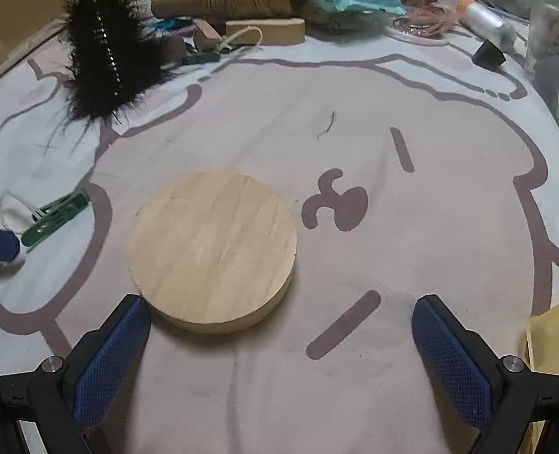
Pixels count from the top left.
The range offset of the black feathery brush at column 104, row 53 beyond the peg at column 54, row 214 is 8.7 centimeters.
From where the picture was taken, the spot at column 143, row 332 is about 10.5 centimeters away.
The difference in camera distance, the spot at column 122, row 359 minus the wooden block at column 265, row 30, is -18.3 centimeters.
